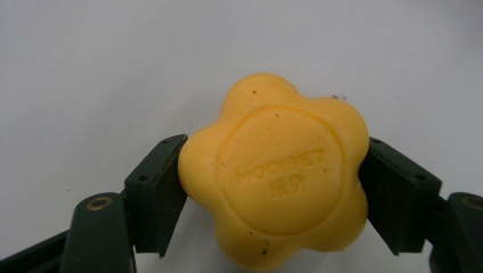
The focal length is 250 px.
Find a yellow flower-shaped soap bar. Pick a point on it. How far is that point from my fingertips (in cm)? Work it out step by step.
Where the fingertips would meet: pixel (262, 153), depth ≈ 11.4 cm
Yellow flower-shaped soap bar: pixel (269, 163), depth ≈ 7.0 cm
Ahead = object depth - fingertip depth = 7.0 - 11.4 = -4.4 cm
Right of the fingertips ≈ -0.2 cm
Down from the fingertips ≈ 0.0 cm
Total distance = √(ahead² + right² + down²) = √((-4.4)² + (-0.2)² + 0.0²) = 4.4 cm
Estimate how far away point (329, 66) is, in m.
0.134
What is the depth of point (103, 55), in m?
0.136
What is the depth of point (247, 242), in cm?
7.2
